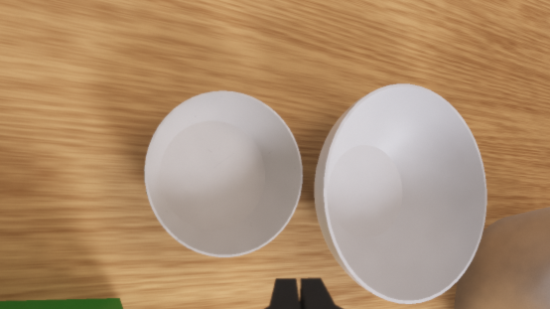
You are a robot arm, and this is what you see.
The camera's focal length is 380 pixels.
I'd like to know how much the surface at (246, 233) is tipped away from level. 64°
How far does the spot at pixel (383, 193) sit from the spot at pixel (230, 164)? 5 inches
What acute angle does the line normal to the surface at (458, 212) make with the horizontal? 28°
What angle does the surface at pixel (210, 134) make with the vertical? 90°
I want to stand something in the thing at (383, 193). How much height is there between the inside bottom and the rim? 2 inches
